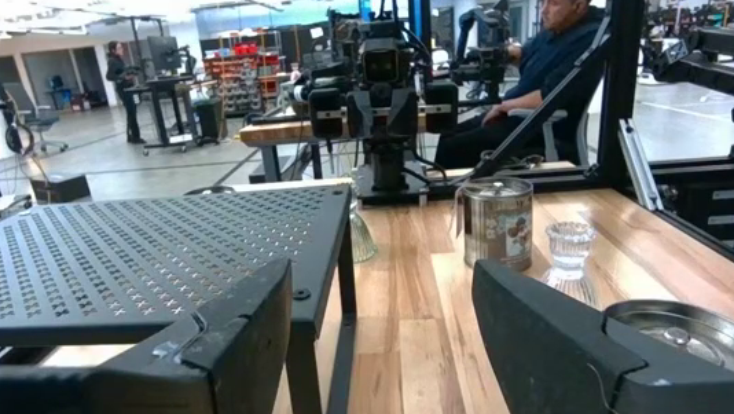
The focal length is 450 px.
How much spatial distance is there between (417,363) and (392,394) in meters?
0.041

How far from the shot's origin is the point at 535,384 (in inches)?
3.17

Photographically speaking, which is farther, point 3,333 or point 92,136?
point 92,136

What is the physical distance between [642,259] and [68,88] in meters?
5.211

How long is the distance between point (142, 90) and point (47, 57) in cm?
102.0

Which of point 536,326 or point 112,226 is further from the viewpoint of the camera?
point 112,226

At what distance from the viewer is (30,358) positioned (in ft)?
1.410

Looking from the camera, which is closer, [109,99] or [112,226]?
[112,226]

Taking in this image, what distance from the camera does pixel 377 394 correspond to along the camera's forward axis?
342 mm

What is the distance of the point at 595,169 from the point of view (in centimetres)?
76.7

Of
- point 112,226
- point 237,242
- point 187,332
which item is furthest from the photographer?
point 112,226

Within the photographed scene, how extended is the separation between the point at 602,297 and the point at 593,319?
1.399 feet

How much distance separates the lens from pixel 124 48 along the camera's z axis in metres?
4.311

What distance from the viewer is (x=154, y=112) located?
4263mm

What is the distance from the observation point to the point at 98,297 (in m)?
0.232

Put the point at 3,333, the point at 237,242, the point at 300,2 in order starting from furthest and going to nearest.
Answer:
the point at 300,2
the point at 237,242
the point at 3,333

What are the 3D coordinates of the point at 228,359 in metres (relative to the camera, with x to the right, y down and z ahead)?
(-0.020, 0.022, 0.062)

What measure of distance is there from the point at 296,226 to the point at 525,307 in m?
0.247

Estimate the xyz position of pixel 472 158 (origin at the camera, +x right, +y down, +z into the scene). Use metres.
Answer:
(0.479, -0.220, 2.065)

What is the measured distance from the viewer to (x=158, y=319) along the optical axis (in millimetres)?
206

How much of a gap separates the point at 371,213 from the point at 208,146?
4.004 m

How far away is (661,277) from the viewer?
18.64 inches

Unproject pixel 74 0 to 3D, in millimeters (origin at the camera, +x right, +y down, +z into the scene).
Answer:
(-2704, -1909, 3984)
